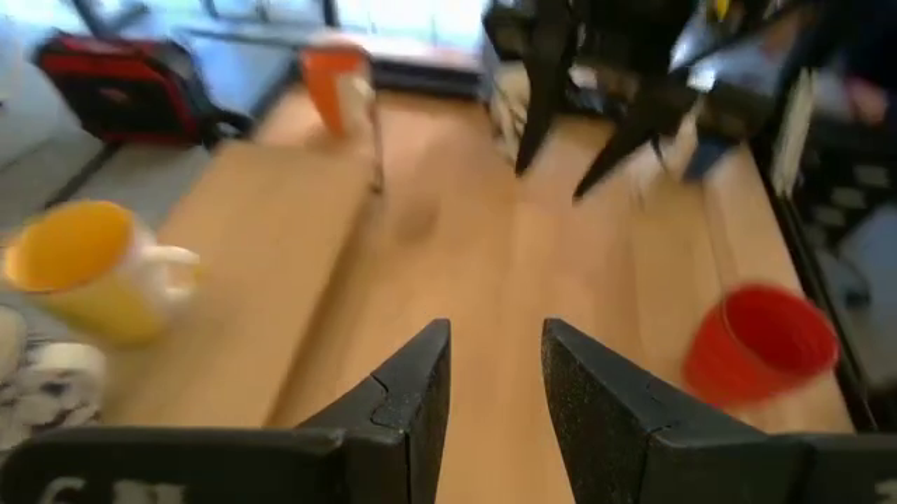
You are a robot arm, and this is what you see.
### Suppose the white handle seen at [160, 254] is slid to the right in the camera's view while the gripper stays still. Relative to the gripper, is the white handle seen at [160, 254] moving toward it or away from it?
toward it

### Suppose the cream mug seen at [86, 261] is dragged straight away from the red mug seen at [764, 345]. Which way does it move in the camera's view, right or left?
left

### From the camera's point of view, which way should the gripper move to reach the cream mug seen at [86, 261], left or right?
left

### Suppose the image is rotated so its right edge becomes the top edge. Would the white handle seen at [160, 254] be below or above the red mug seen at [764, 345]?
below

### Cropping away the upper part of the picture bit by bit, which of the white handle seen at [160, 254] or the red mug seen at [764, 345] is the last to remain?
the red mug

